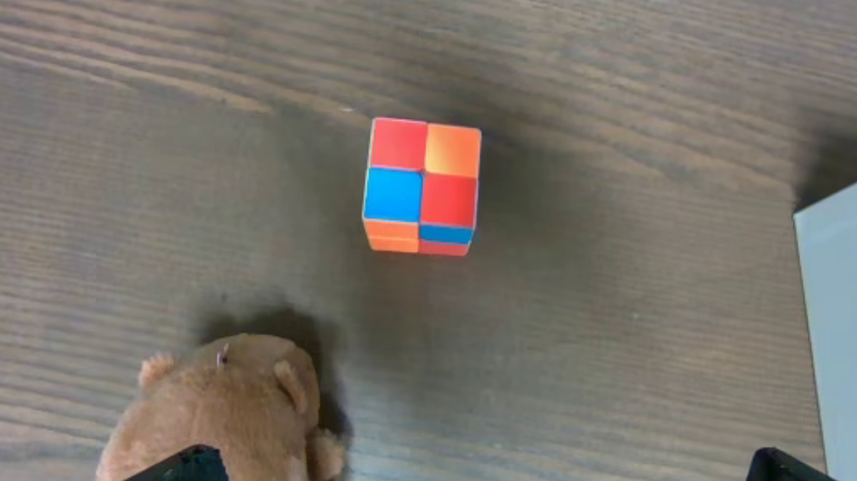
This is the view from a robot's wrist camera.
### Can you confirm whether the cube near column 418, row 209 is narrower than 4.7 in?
Yes.

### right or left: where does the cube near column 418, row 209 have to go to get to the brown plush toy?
Left.

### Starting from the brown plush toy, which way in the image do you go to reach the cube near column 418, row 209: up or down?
Up.

